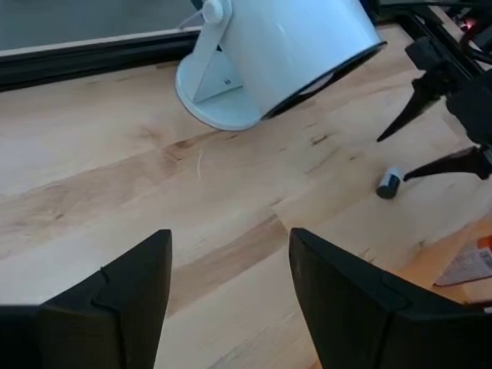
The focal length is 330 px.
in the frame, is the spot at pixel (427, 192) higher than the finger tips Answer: yes
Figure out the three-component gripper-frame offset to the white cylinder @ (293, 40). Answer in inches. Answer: right by 2.0, up by 2.9, forward by 5.9
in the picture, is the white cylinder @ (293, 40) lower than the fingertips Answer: no
